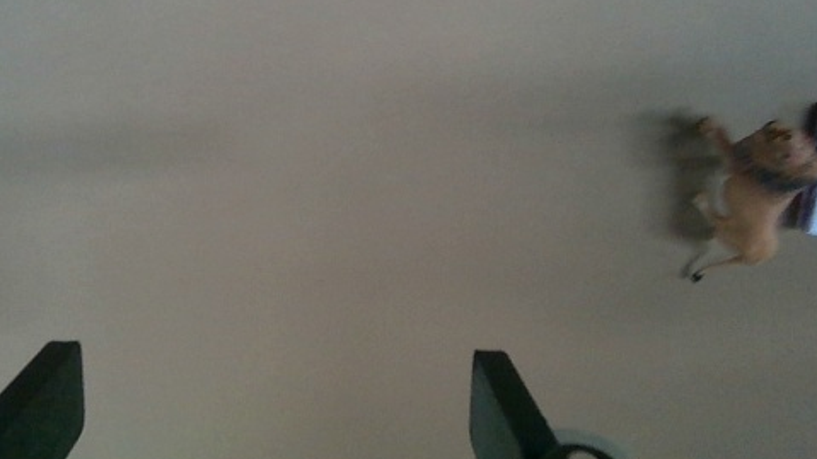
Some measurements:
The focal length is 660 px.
**Question:** If I wanted my jaws lined up with the hard little lion statue at <775, 162>, how far would I slide sideways?
A) 25.0cm right B) 25.0cm left
**Answer:** A) 25.0cm right

**Question:** What's the image-vertical offset of the hard little lion statue at <775, 162> from the gripper's line in the wrist camera?
A) 3.3cm down B) 3.3cm up
**Answer:** B) 3.3cm up

**Question:** What is the depth gap between the gripper fingertips and the hard little lion statue at <775, 162>, along the approach direction only?
A) 35.9cm B) 18.4cm
**Answer:** B) 18.4cm

